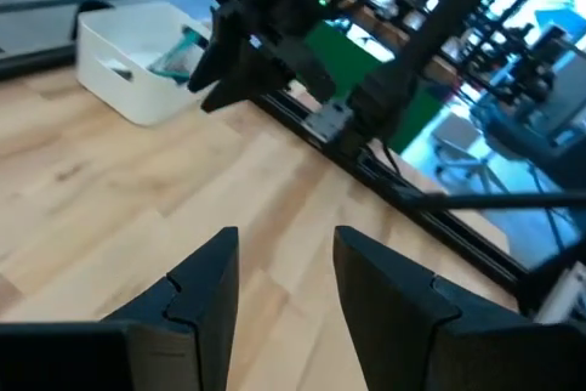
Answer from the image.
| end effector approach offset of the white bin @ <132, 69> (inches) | 14.7 |
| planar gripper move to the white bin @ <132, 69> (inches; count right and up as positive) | -5.9, 0.6 |
